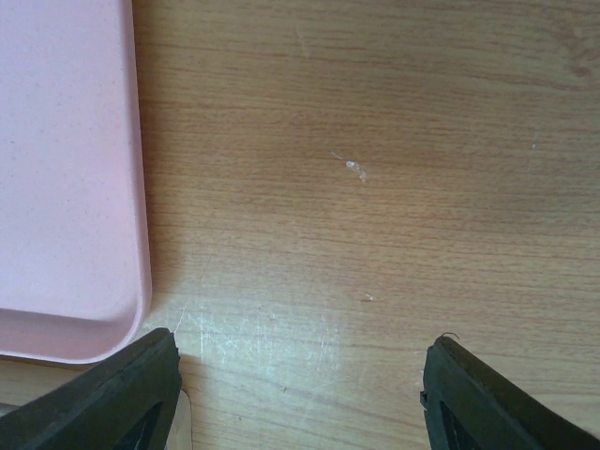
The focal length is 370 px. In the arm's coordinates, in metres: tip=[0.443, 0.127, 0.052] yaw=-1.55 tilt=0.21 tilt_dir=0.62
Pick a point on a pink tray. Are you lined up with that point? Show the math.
Pink tray: at (76, 267)
Going straight down, the gripper lands at: (318, 289)
Gap right in the picture ≈ -0.094 m
Gap up in the picture ≈ 0.004 m
Picture right, in the arm's axes = (cos(yaw), sin(yaw)) = (cos(-1.55), sin(-1.55)) = (0.021, -1.000)
Picture up, in the arm's axes = (-sin(yaw), cos(yaw)) = (1.000, 0.021)
Move = gap right × picture right + gap up × picture up = -0.094 × (0.021, -1.000) + 0.004 × (1.000, 0.021) = (0.002, 0.094) m
New position = tip + move = (0.443, 0.127) + (0.002, 0.094) = (0.445, 0.221) m
Length of the move = √(0.002² + 0.094²) = 0.094 m
Lined up (within 0.02 m)? 0.094 ≥ 0.02, so no
